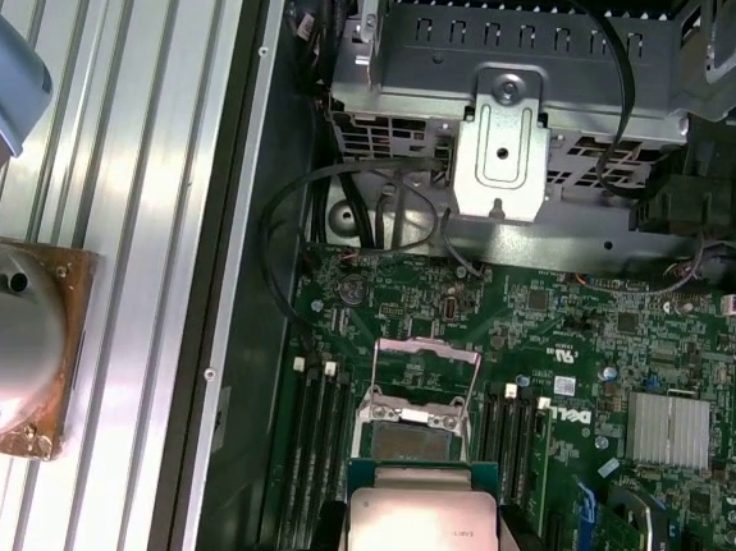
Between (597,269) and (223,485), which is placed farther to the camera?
(597,269)

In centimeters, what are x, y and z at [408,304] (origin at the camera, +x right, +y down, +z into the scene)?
(2.7, 2.0, 34.7)

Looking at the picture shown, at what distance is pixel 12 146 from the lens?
248 millimetres

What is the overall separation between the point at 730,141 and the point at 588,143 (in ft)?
0.224

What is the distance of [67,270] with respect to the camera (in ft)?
1.230

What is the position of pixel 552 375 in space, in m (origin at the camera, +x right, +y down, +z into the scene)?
(0.120, 0.065, 0.335)

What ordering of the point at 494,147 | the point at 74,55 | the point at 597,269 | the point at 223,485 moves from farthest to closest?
the point at 74,55 → the point at 597,269 → the point at 494,147 → the point at 223,485

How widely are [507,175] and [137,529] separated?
345 millimetres

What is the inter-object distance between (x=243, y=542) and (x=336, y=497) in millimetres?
64

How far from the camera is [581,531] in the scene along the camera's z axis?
31.7 centimetres

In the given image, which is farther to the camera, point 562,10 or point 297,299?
point 297,299

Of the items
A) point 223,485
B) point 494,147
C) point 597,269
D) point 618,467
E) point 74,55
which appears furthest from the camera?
point 74,55

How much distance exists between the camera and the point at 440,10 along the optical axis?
28.9 cm

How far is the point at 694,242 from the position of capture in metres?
0.353

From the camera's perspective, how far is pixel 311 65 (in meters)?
0.284

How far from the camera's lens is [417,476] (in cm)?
15.4

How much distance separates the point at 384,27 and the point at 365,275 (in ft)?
0.508

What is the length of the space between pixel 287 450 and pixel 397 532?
20.5 cm

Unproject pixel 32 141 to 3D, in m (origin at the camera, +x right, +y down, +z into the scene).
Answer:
(-0.275, -0.110, 0.406)

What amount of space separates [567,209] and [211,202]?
0.852 ft

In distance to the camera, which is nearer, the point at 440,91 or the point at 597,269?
the point at 440,91

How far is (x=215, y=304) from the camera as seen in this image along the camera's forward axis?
203mm

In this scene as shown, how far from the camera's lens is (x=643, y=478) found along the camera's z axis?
1.059 ft
